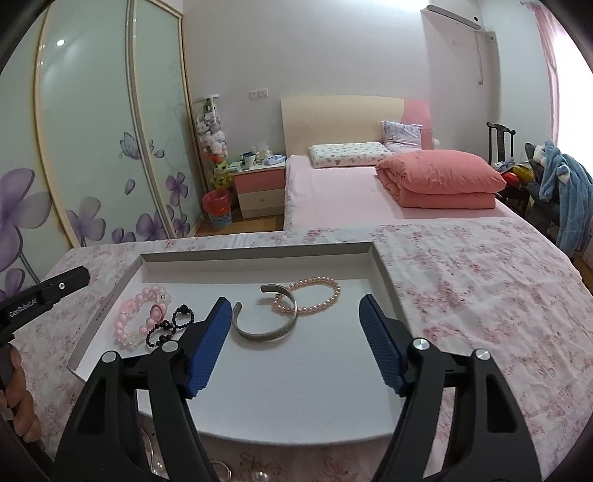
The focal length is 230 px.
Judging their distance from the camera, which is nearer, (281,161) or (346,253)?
(346,253)

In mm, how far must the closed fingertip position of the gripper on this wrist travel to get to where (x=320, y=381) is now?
85

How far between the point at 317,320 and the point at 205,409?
0.444 feet

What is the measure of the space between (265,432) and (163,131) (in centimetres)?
191.3

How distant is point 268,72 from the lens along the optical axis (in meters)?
1.68

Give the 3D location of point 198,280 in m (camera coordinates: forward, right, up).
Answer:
(0.276, -0.127, -0.051)

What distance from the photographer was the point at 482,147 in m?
1.93

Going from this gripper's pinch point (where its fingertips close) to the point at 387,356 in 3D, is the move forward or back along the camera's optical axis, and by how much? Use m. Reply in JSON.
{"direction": "back", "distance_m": 0.055}

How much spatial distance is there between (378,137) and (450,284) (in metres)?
2.08

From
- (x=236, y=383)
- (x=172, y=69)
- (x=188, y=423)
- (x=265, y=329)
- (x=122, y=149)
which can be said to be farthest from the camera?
(x=172, y=69)

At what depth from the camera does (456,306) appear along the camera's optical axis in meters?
0.20

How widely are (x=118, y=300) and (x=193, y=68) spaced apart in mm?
2350

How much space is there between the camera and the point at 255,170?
6.023 feet

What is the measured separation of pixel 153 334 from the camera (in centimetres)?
19.9

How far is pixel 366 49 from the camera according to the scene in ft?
4.99

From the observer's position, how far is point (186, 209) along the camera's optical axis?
182.9 centimetres

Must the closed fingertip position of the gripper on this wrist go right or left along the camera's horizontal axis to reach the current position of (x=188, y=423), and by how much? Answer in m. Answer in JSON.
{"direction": "left", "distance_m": 0.029}

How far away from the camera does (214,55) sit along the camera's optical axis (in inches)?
60.56

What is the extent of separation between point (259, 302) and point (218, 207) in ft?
5.89

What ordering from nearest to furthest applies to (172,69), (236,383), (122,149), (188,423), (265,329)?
(188,423) < (236,383) < (265,329) < (122,149) < (172,69)

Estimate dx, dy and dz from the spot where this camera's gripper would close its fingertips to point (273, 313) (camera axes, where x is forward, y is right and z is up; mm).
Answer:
(98, -24, -38)

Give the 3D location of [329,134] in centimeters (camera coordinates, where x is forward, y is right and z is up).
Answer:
(193.5, 30.6, 97.6)

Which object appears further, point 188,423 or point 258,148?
point 258,148

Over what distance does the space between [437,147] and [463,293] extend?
2.38 metres

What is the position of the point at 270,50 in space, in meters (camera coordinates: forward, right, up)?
(1.554, -0.239, 1.748)

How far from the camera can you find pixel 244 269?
0.911 feet

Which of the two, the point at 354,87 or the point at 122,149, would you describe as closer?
the point at 122,149
